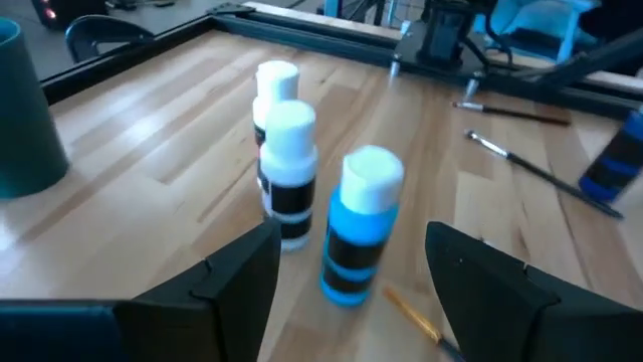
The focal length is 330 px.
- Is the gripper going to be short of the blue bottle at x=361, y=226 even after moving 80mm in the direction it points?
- no
